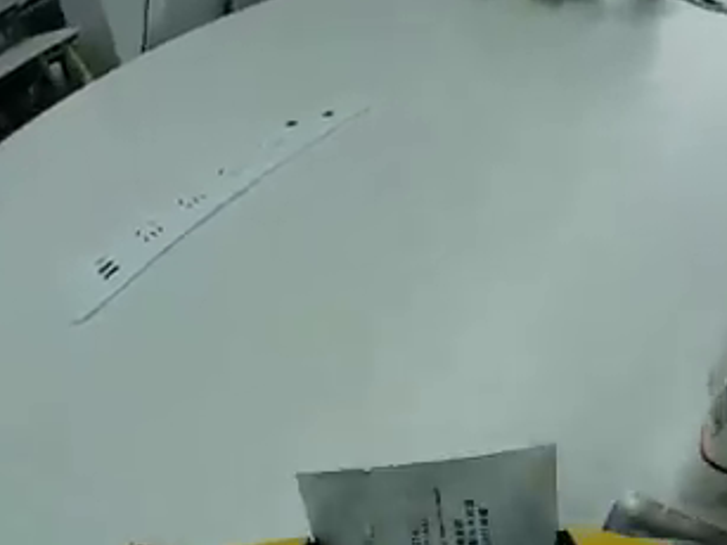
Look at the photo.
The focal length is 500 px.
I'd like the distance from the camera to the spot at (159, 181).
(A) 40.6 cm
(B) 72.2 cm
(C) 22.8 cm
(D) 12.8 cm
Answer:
A
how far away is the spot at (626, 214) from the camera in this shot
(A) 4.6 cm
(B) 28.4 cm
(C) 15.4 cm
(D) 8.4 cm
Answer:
B
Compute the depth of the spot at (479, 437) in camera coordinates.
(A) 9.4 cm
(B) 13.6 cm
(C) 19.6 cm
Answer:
C
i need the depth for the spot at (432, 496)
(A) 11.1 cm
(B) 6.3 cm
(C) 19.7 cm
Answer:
A
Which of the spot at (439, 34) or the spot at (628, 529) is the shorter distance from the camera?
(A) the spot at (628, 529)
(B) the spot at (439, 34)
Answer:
A
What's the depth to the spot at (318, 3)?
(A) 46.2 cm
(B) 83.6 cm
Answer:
B
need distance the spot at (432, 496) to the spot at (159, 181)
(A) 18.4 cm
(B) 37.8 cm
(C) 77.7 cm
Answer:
B
